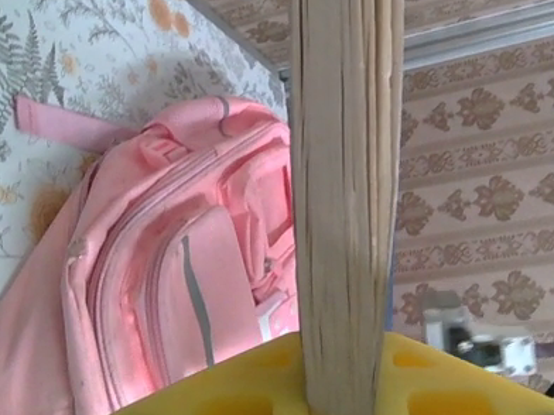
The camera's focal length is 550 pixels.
Which is farther from the spot the photo was taken from, the surface at [178, 196] or the book located at [346, 72]?
(1) the book located at [346, 72]
(2) the surface at [178, 196]
(2) the surface at [178, 196]
Guess how far the surface at [36, 250] is from the lens.
(1) 65.2 centimeters
(2) 36.4 centimeters
(2) 36.4 centimeters
In this picture, how far from the camera is the surface at [120, 236]?
(1) 67.6 centimeters
(2) 36.4 centimeters
(3) 125.6 centimeters
(2) 36.4 centimeters
Estimate the camera's range to the surface at [129, 161].
(1) 38.7 centimeters
(2) 23.9 centimeters
(3) 14.8 centimeters
(4) 62.6 centimeters
(1) 38.7 centimeters
Report the depth value at the surface at [52, 195].
(1) 21.7 centimeters
(2) 39.7 centimeters
(3) 133.1 centimeters
(4) 72.7 centimeters
(2) 39.7 centimeters
Estimate how far from the lens the surface at [86, 239] is.
(1) 11.5 centimeters
(2) 34.7 centimeters
(3) 24.0 centimeters
(4) 16.6 centimeters
(2) 34.7 centimeters
dist the book located at [346, 72] to the surface at [178, 196]?
(1) 23.1 centimeters
(2) 35.9 centimeters
(2) 35.9 centimeters
Checking: how far is the surface at [387, 68] from my camera right now?
(1) 6.0 centimeters
(2) 2.9 centimeters
(3) 0.7 centimeters
(4) 1.4 centimeters
(1) 6.0 centimeters
